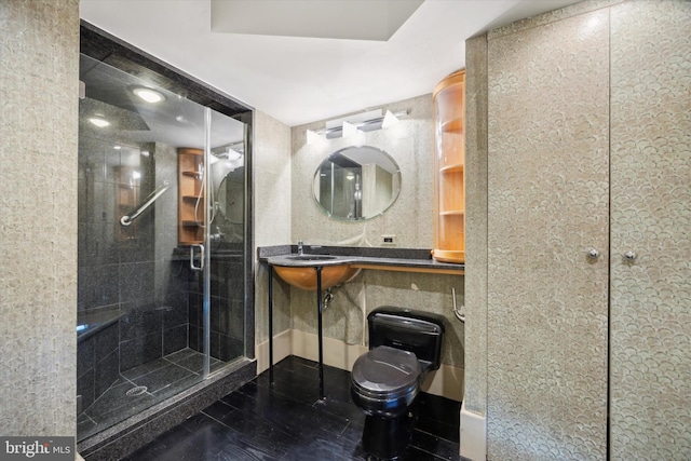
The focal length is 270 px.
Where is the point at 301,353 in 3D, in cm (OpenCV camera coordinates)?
(-41, 115, 249)

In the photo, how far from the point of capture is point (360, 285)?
2250 millimetres

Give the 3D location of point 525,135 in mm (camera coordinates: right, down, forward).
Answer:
(865, -457, 1282)

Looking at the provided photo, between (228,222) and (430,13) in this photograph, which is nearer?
(430,13)

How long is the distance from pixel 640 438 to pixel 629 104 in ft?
4.50

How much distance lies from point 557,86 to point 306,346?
8.27 feet

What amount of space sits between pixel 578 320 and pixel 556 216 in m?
0.47

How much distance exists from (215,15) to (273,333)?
2.23 metres

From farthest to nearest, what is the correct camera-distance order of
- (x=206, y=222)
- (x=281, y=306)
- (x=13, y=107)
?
1. (x=281, y=306)
2. (x=206, y=222)
3. (x=13, y=107)

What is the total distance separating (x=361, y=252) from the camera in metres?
2.24

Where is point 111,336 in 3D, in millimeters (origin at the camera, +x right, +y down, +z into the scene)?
(-1731, 784, 1974)

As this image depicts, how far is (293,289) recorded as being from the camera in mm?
2568

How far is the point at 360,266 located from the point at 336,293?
1.61ft

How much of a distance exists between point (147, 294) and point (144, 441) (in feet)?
3.75

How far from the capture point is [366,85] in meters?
1.86

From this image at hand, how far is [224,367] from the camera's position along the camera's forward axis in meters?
2.03

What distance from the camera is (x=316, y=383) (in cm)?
208

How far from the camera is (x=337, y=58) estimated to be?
1566 millimetres

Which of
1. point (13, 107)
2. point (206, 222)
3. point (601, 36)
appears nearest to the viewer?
point (13, 107)

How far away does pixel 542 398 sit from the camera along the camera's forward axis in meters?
1.25

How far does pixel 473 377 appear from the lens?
1418 millimetres

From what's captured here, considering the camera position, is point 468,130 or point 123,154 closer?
point 468,130

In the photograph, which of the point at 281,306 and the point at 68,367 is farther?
the point at 281,306
